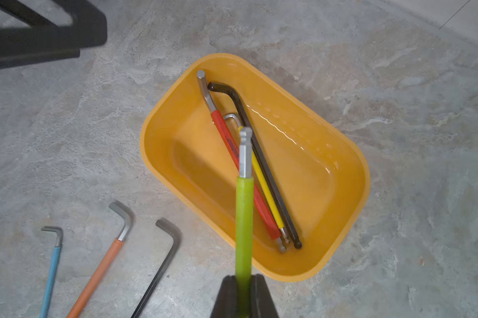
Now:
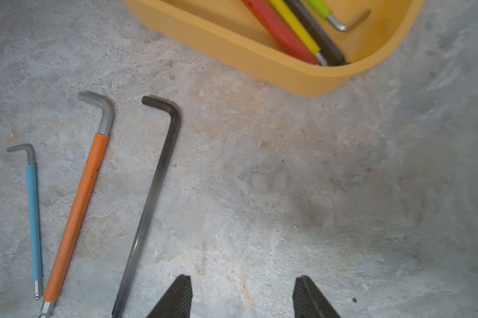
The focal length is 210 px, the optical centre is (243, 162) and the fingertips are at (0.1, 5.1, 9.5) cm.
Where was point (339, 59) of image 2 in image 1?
[298, 244]
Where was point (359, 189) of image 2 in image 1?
out of view
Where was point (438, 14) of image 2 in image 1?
[363, 220]
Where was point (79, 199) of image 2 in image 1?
[91, 284]
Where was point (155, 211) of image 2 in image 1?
[145, 308]
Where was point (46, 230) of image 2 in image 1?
[54, 302]
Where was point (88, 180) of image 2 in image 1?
[101, 271]
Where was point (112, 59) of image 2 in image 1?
[141, 182]
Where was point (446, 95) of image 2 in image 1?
[358, 277]
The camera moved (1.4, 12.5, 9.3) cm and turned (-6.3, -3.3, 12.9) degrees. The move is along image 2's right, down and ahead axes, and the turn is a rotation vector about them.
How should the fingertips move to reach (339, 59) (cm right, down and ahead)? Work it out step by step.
Same point in image 1: (298, 244)
Lens distortion: small, but non-square pixels can throw off triangulation
Estimated depth ≈ 17.8 cm
Right of the camera ≈ 8.2 cm
Down from the camera ≈ -8.2 cm
From the fingertips = (right, down, depth) − fingertips = (8.2, -8.2, 17.8) − (0.1, 5.1, 9.5) = (8.1, -13.3, 8.3) cm
Between the fingers? no
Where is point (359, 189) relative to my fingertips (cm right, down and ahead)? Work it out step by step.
Same point in image 1: out of view, so can't triangulate
Estimated depth ≈ 18.5 cm
Right of the camera ≈ 10.3 cm
Down from the camera ≈ 2.2 cm
From the fingertips = (right, down, depth) − fingertips = (10.3, 2.2, 18.5) − (0.1, 5.1, 9.5) = (10.2, -2.9, 9.0) cm
Between the fingers? no
